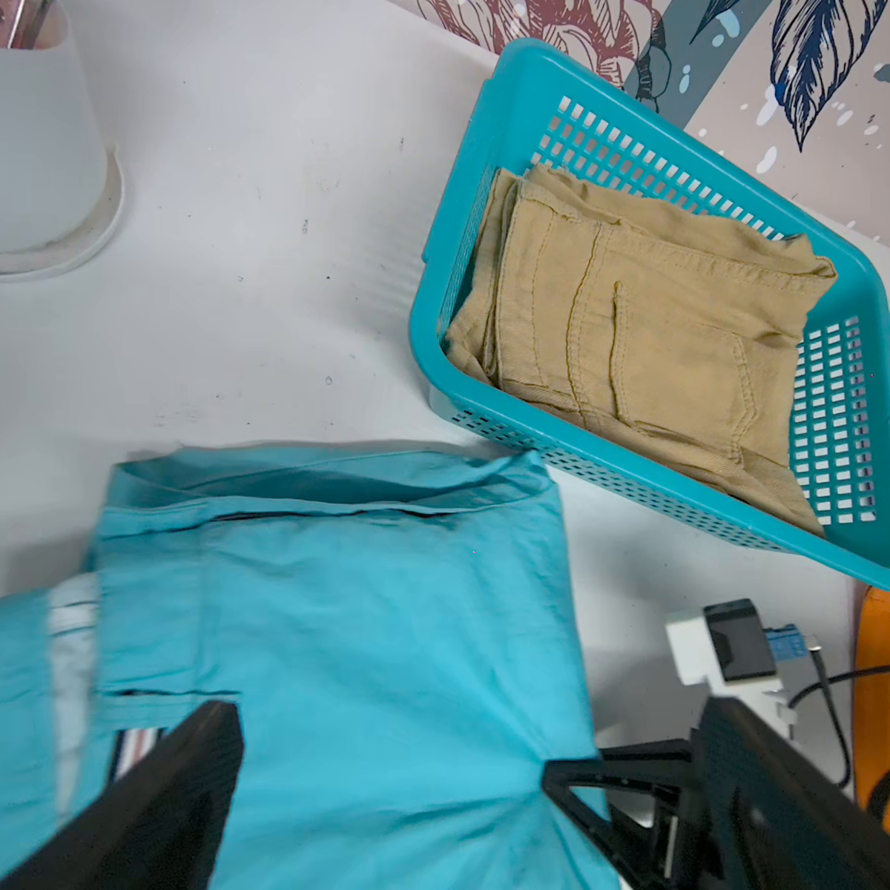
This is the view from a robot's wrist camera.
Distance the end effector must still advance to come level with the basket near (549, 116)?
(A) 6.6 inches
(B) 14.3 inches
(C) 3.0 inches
B
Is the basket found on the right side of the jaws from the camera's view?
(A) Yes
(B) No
A
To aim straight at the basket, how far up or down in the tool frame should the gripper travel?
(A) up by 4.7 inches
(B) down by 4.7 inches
A
